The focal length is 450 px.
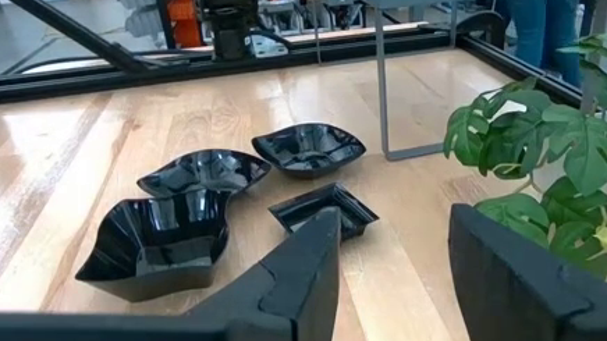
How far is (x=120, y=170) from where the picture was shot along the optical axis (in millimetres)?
460

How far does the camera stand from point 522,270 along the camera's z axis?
0.07 m

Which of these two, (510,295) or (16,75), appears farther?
(16,75)

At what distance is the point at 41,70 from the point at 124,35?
2508 millimetres

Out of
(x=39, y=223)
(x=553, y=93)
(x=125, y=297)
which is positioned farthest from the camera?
(x=553, y=93)

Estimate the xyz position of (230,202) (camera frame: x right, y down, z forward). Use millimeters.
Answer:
(-60, 27, 391)

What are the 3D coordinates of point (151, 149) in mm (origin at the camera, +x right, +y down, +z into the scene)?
(-159, -23, 493)

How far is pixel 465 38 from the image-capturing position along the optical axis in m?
0.69

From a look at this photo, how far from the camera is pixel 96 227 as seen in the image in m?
0.38

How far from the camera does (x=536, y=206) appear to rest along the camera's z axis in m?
0.24

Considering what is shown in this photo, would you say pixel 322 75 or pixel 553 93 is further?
pixel 322 75

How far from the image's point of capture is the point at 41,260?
35.1cm

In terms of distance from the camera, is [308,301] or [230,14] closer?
[308,301]

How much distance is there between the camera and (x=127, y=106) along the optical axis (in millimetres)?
609

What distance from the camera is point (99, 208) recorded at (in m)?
0.40

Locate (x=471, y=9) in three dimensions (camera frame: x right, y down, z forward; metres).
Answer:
(0.287, -0.276, 0.732)

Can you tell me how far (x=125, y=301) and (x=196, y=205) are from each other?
0.287 feet

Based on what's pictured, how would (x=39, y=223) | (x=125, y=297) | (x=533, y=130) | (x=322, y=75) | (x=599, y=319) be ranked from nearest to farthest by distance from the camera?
1. (x=599, y=319)
2. (x=533, y=130)
3. (x=125, y=297)
4. (x=39, y=223)
5. (x=322, y=75)

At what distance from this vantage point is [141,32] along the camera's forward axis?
2.74 m

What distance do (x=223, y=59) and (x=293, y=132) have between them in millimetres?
295

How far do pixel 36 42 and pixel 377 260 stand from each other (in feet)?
12.52

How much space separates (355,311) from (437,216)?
11.1 cm
